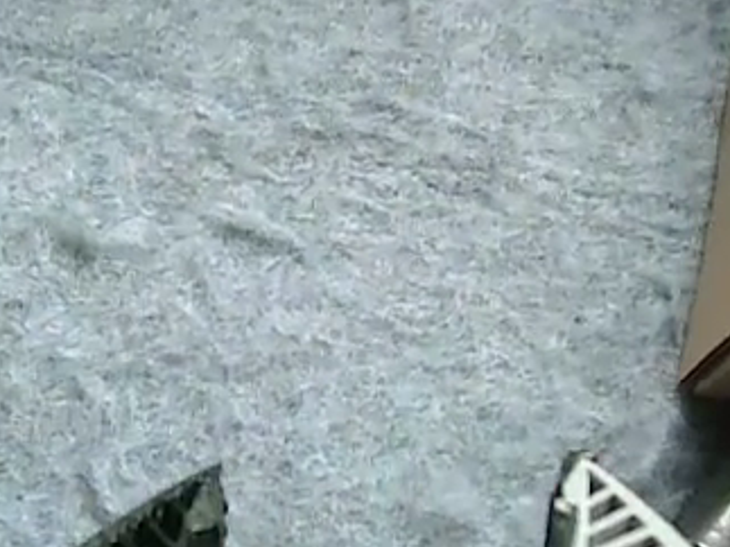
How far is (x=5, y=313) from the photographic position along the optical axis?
0.195m

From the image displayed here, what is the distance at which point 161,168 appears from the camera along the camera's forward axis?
8.32 inches

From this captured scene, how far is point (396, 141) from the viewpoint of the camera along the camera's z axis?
0.218 metres

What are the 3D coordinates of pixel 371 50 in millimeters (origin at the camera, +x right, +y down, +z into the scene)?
(1, -48, 228)

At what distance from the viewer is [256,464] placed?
0.185 metres

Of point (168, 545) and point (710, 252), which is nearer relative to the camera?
point (168, 545)

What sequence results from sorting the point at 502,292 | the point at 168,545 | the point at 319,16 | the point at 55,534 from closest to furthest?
the point at 168,545 → the point at 55,534 → the point at 502,292 → the point at 319,16

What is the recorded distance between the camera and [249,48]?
0.226 meters

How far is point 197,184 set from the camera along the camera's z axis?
0.210 meters

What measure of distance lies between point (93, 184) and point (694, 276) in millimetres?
122

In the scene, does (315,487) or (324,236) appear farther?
(324,236)

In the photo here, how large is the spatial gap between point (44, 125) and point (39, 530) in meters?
0.087

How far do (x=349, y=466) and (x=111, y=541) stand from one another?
79mm

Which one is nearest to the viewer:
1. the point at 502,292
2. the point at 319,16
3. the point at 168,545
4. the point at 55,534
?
the point at 168,545

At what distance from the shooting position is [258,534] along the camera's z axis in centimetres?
17.9

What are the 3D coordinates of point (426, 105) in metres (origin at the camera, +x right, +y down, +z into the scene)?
(0.013, -0.036, 0.222)

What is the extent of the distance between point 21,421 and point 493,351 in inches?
3.56

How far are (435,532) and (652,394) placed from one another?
0.050 m

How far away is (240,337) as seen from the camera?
19.5 cm

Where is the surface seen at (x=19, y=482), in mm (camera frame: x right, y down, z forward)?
(-63, 38, 180)

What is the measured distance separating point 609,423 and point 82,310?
0.103 meters

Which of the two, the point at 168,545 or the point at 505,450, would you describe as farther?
the point at 505,450

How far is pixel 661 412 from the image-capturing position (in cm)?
19.5
